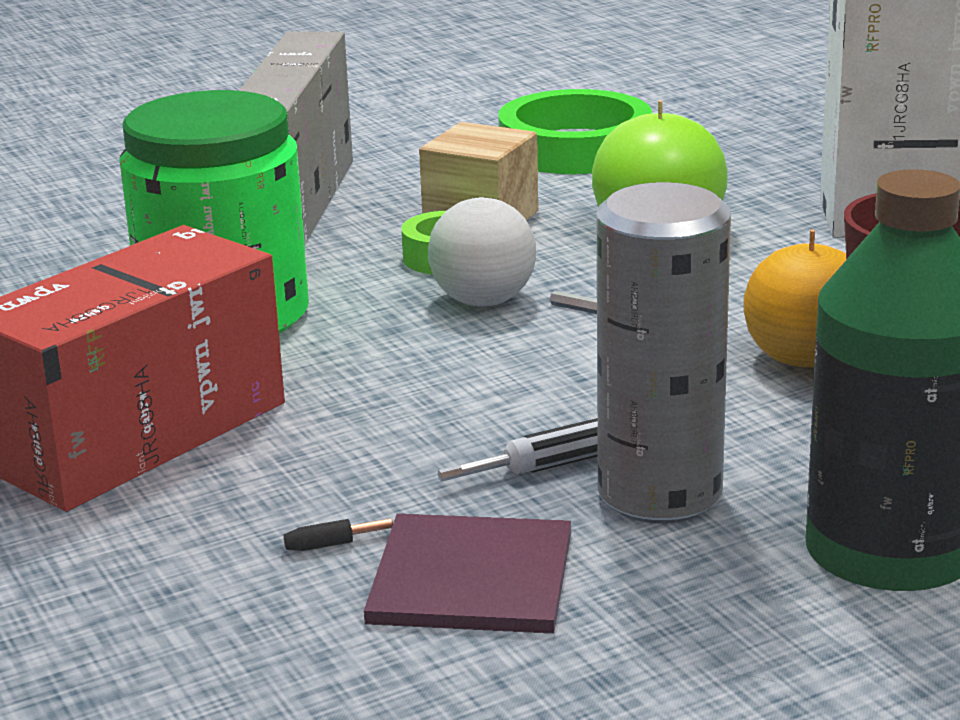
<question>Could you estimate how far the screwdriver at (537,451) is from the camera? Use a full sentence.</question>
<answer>Seen from the camera, the screwdriver at (537,451) lies at a depth of 0.802 m.</answer>
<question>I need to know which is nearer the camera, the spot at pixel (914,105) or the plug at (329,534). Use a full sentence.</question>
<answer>Between the spot at pixel (914,105) and the plug at (329,534), the one more in the foreground is the plug at (329,534).</answer>
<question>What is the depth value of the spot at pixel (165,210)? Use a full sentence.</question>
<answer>Looking through the camera, the spot at pixel (165,210) is about 0.899 m away.</answer>
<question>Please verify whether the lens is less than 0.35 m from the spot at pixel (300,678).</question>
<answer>No.</answer>
